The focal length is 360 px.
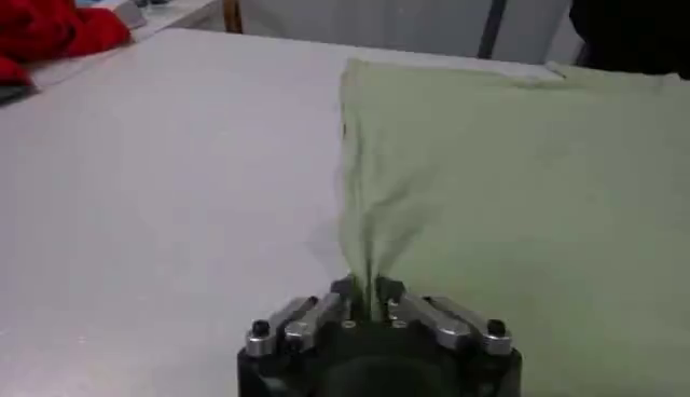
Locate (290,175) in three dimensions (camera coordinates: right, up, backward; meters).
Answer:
(-0.049, 0.025, -0.318)

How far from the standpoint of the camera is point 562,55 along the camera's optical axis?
155.4 centimetres

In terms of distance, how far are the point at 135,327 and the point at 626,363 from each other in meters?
0.28

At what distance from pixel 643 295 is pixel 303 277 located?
219 mm

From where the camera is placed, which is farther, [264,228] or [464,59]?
[464,59]

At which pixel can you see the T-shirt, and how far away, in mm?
(519, 185), 307 mm

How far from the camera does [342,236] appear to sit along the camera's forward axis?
0.26 metres

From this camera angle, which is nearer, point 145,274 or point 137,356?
point 137,356

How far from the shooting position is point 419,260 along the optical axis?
0.24m

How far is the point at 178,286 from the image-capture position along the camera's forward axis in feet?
0.74

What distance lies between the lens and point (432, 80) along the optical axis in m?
0.48

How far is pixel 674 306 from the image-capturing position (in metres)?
0.22

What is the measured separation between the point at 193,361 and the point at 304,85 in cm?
35.8

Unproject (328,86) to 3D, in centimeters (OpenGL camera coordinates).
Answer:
(-2.3, 14.9, -45.8)

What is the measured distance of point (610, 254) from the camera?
0.824 ft

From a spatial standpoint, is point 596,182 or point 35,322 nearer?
point 35,322

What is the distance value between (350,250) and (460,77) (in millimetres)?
362

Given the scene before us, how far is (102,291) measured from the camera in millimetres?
221
